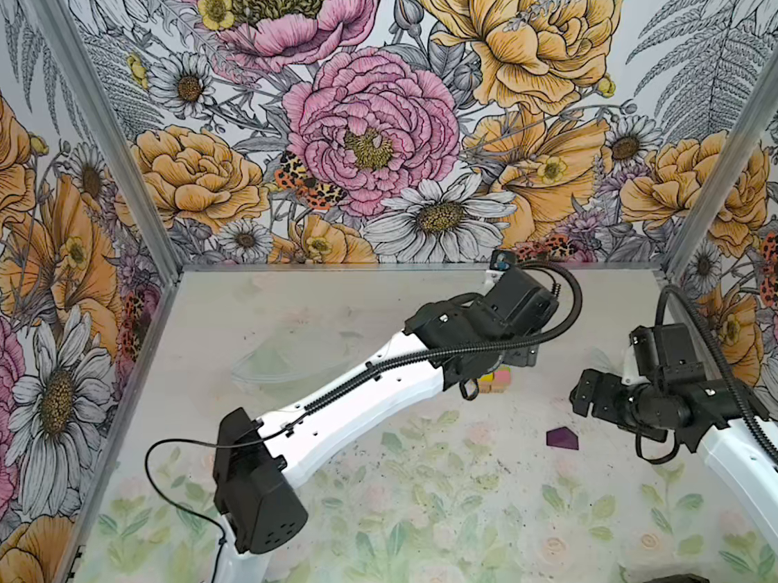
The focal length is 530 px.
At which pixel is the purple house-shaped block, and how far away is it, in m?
(559, 437), 0.962 m
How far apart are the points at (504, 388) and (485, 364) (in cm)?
48.0
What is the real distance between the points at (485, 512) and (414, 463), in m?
0.146
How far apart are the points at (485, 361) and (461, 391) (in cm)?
11.7
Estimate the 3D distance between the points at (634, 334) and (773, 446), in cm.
19.9
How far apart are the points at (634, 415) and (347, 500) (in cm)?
48.7
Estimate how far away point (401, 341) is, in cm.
53.4
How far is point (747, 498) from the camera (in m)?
0.497
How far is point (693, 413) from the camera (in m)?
0.551
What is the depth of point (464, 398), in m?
0.642
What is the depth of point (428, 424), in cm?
97.8
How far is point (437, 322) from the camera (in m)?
0.544
